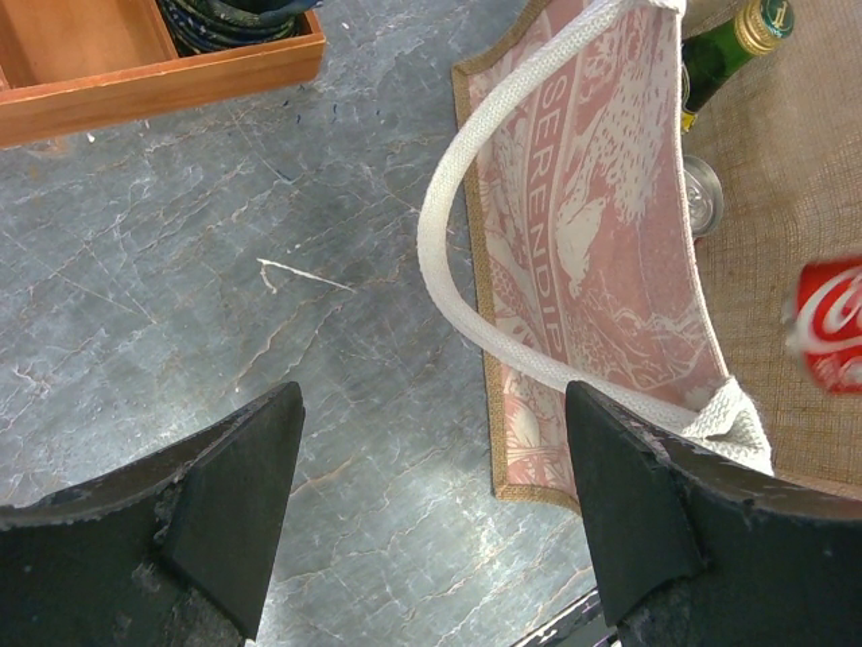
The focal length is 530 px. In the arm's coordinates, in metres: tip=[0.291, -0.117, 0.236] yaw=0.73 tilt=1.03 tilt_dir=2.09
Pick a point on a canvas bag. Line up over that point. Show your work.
Canvas bag: at (644, 198)
Spot straight below the gripper: (327, 387)
Gap right in the image ≈ 0.090 m
Gap up in the image ≈ 0.071 m
Image right, in the arm's axes = (cos(yaw), sin(yaw)) = (cos(0.73), sin(0.73)) = (0.745, 0.667)
Image up, in the arm's axes = (-sin(yaw), cos(yaw)) = (-0.667, 0.745)
Move = gap right × image right + gap up × image up = 0.090 × (0.745, 0.667) + 0.071 × (-0.667, 0.745) = (0.020, 0.113) m
Target = tip + move = (0.291, -0.117) + (0.020, 0.113) = (0.311, -0.004) m
Distance to move = √(0.020² + 0.113²) = 0.115 m
Lined up to begin with (within 0.02 m)? 0.115 ≥ 0.02, so no
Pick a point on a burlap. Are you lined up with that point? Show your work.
Burlap: at (779, 134)
Spot straight below the gripper: (327, 387)
Gap right in the image ≈ 0.249 m
Gap up in the image ≈ 0.153 m
Image right, in the arm's axes = (cos(yaw), sin(yaw)) = (cos(0.73), sin(0.73)) = (0.745, 0.667)
Image up, in the arm's axes = (-sin(yaw), cos(yaw)) = (-0.667, 0.745)
Move = gap right × image right + gap up × image up = 0.249 × (0.745, 0.667) + 0.153 × (-0.667, 0.745) = (0.083, 0.280) m
Target = tip + move = (0.291, -0.117) + (0.083, 0.280) = (0.374, 0.163) m
Distance to move = √(0.083² + 0.280²) = 0.292 m
Lined up (within 0.02 m)? 0.292 ≥ 0.02, so no
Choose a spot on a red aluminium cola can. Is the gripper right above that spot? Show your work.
Red aluminium cola can: at (824, 303)
Spot straight below the gripper: (327, 387)
Gap right in the image ≈ 0.260 m
Gap up in the image ≈ 0.046 m
Image right, in the arm's axes = (cos(yaw), sin(yaw)) = (cos(0.73), sin(0.73)) = (0.745, 0.667)
Image up, in the arm's axes = (-sin(yaw), cos(yaw)) = (-0.667, 0.745)
Move = gap right × image right + gap up × image up = 0.260 × (0.745, 0.667) + 0.046 × (-0.667, 0.745) = (0.163, 0.208) m
Target = tip + move = (0.291, -0.117) + (0.163, 0.208) = (0.454, 0.091) m
Distance to move = √(0.163² + 0.208²) = 0.264 m
Lined up (within 0.02 m)? 0.264 ≥ 0.02, so no
